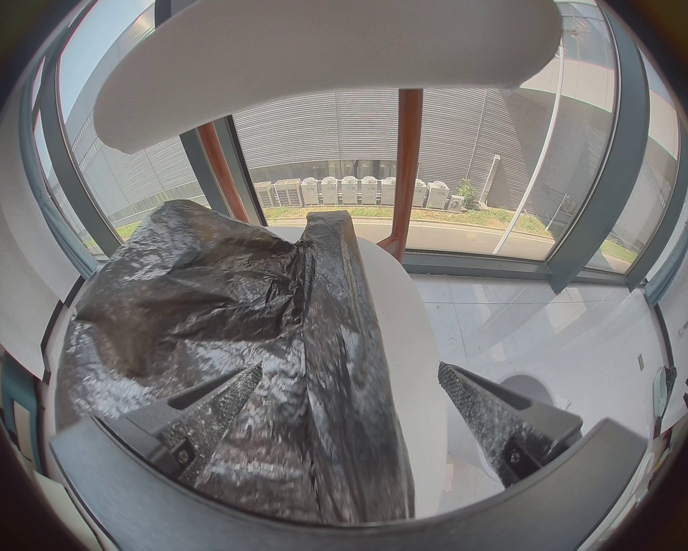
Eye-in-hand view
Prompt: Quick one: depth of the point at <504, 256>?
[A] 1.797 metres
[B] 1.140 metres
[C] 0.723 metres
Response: [C] 0.723 metres

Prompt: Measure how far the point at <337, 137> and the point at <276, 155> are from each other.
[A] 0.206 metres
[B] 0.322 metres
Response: [A] 0.206 metres

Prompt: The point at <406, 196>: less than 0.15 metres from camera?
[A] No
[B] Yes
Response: [A] No

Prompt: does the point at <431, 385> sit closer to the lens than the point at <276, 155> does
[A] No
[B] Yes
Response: [B] Yes

